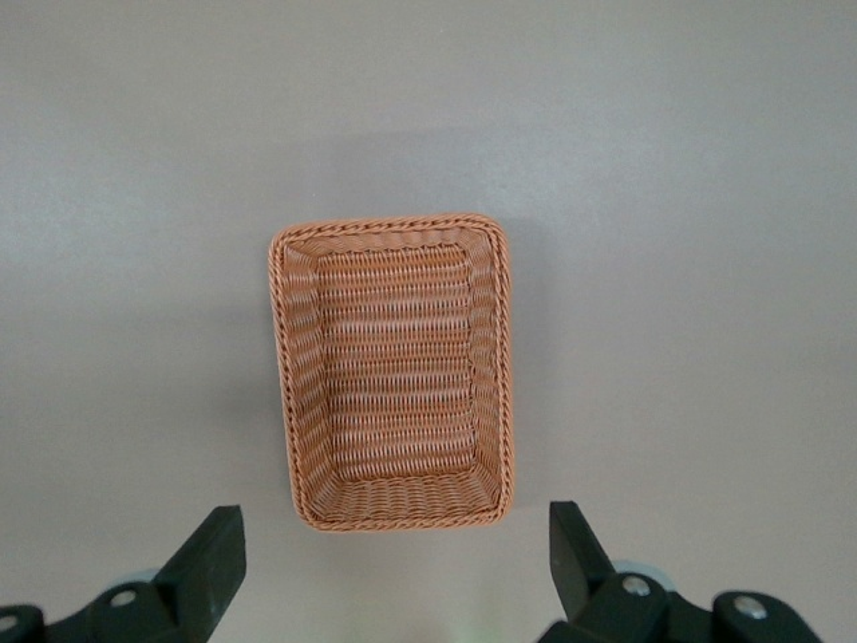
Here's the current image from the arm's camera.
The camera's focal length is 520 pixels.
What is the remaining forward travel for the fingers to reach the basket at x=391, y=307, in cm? It's 42.7 centimeters.
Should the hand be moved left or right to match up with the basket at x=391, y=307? Left.
